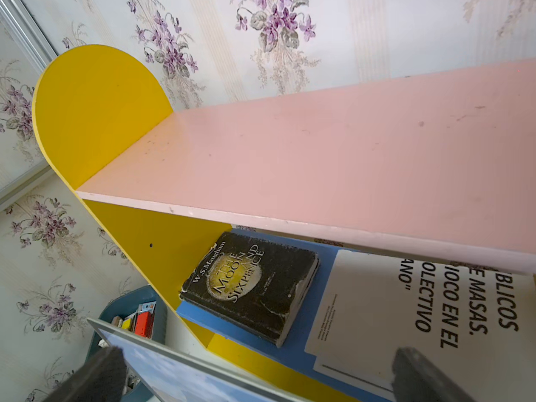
Q1. Is the gripper more to the left than the white book at [428, 334] is?
A1. yep

Q2. The dark book at [250, 284] within 30 cm of the fingers' ends?
A2. nope

Q3. depth from camera for the white book at [428, 334]
Roughly is fine. Tell me briefly.
A3. Estimated at 31 cm.

